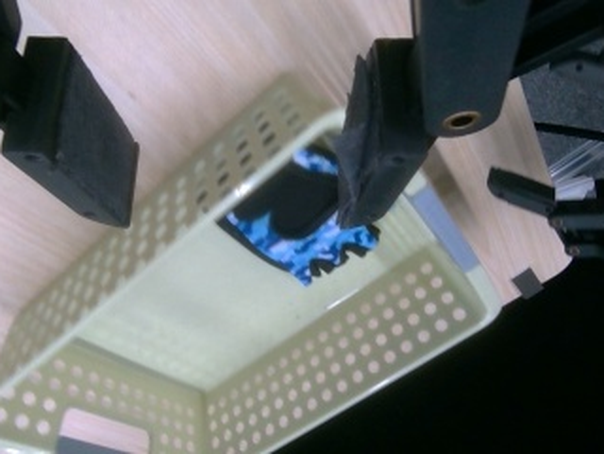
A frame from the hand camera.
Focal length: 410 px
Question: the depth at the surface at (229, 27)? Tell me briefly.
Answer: Maybe 21.0 cm.

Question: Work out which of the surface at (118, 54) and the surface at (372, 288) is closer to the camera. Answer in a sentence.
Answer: That would be the surface at (118, 54).

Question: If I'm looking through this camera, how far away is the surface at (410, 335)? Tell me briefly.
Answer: Maybe 31.6 cm.

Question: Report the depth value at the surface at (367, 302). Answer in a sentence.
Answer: Its depth is about 35.2 cm.

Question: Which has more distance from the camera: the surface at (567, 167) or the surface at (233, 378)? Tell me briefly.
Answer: The surface at (567, 167), I'd say.

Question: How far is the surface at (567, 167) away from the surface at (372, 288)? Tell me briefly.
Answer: Just about 113.7 cm.

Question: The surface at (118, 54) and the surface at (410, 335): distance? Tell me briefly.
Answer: Best guess: 26.9 cm.

